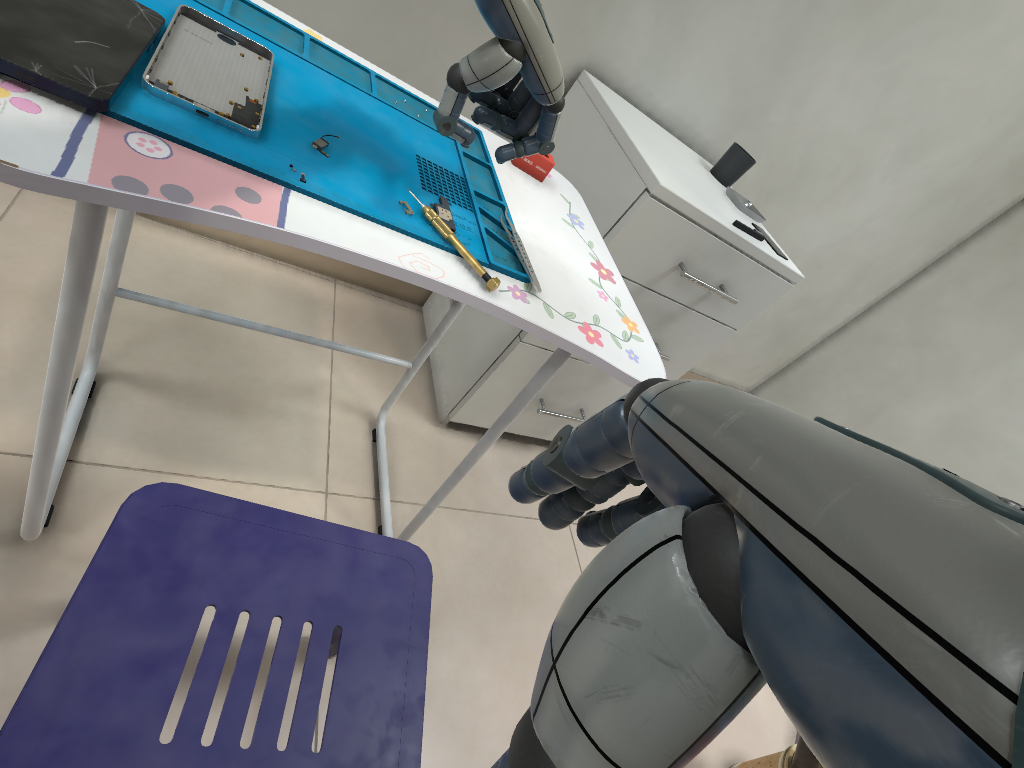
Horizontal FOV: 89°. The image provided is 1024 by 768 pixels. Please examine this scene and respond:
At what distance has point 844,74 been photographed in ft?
3.961

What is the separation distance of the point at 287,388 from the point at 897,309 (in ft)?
6.708

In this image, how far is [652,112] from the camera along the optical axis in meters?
1.183

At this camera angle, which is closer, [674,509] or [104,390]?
[674,509]

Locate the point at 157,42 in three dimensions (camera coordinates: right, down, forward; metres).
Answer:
(-0.275, -0.265, 0.407)

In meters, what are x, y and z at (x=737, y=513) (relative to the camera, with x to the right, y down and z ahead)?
(0.032, 0.019, 0.075)

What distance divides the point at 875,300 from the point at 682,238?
1468mm

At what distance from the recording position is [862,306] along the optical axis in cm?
195.7

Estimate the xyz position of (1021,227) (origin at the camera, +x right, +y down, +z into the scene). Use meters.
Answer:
(1.613, -0.495, 1.659)

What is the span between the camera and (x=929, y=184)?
5.041ft

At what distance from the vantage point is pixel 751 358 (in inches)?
81.93

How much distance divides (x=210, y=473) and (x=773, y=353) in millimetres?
1981

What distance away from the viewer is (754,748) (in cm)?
120.0

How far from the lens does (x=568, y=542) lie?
125.8cm

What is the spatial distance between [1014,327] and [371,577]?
81.21 inches

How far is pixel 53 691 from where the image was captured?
0.327 m

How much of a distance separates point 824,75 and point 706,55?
0.317 m

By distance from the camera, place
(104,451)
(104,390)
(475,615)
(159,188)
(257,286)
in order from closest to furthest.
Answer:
(159,188) < (104,451) < (104,390) < (475,615) < (257,286)

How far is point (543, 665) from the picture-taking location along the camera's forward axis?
8.9cm

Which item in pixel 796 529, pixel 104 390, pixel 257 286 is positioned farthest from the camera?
pixel 257 286

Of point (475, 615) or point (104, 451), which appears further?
point (475, 615)

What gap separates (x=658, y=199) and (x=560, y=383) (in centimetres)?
46.6

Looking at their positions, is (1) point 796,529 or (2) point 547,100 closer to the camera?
(1) point 796,529
